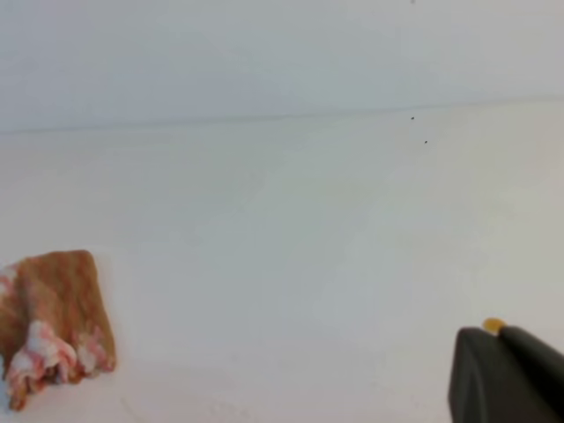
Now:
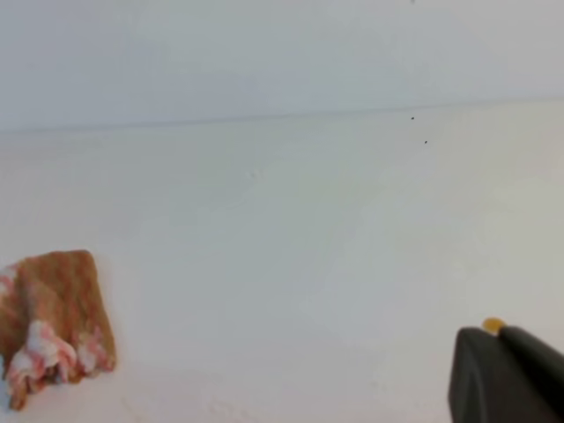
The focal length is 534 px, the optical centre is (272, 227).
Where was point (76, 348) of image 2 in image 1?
[76, 348]
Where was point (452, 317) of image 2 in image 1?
[452, 317]
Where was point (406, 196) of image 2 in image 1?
[406, 197]
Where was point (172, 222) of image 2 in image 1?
[172, 222]
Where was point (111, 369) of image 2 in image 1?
[111, 369]
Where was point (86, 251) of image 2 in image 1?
[86, 251]
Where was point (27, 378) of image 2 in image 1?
[27, 378]
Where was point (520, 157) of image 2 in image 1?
[519, 158]
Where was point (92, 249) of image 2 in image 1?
[91, 249]
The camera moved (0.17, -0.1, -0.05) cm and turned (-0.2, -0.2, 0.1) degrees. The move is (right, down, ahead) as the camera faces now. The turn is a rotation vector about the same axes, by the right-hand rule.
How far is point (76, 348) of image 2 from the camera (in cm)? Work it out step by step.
Match in image 1: (76, 348)
Lens distortion: small
With the camera's turn undone = (76, 348) rotated by (0.2, 0.2, -0.1) degrees = (78, 346)
Parallax in x = 78 - 76 = 2 px, too small to triangulate
Estimated depth ~ 32.3 cm
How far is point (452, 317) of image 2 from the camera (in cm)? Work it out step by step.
Match in image 1: (452, 317)
Lens distortion: small
With the camera's turn undone = (452, 317) rotated by (0.2, 0.2, -0.1) degrees = (454, 315)
Parallax in x = 454 - 452 = 2 px, too small to triangulate
Estimated depth ~ 36.3 cm
